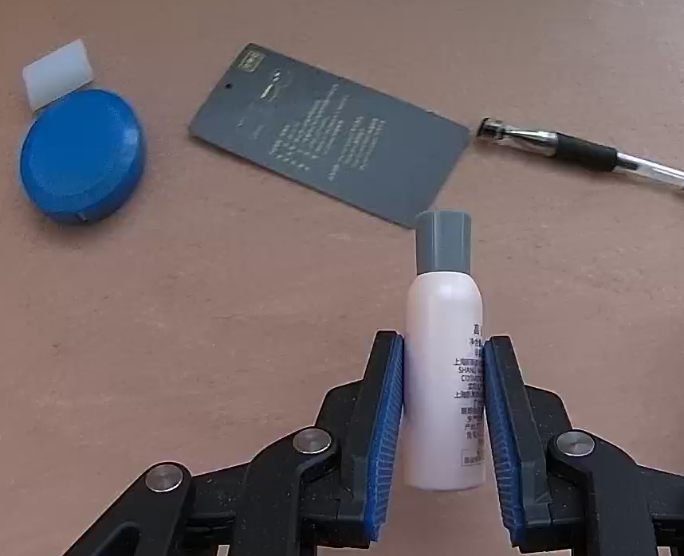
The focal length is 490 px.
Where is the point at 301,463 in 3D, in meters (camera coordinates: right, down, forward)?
(-0.008, 0.032, 0.081)

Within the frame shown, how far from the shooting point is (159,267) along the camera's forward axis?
15.9cm

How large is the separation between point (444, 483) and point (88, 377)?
0.378 ft

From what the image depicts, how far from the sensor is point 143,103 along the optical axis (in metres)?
0.173

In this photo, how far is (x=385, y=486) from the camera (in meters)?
0.087

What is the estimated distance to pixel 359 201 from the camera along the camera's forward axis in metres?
0.172

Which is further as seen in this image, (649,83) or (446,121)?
(649,83)

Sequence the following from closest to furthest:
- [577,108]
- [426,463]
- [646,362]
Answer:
[426,463] → [646,362] → [577,108]

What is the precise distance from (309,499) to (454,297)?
0.061 metres

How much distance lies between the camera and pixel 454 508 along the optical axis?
0.487 feet

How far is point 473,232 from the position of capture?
0.574 ft

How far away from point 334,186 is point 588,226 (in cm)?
10.5

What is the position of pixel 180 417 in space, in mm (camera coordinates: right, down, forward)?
(-53, 45, 148)

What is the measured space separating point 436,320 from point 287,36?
14.1 cm

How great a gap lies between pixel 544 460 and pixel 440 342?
1.70 inches

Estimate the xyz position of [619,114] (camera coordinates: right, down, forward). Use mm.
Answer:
(133, -79, 202)

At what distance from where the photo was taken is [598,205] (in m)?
0.185

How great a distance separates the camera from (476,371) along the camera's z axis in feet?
0.373

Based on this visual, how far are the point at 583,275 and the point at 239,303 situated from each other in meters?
0.129

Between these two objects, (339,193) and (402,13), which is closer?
(339,193)

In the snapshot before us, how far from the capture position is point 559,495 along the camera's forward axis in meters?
0.070

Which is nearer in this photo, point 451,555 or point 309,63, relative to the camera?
point 451,555

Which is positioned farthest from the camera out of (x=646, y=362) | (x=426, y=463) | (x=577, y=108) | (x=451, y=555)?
(x=577, y=108)
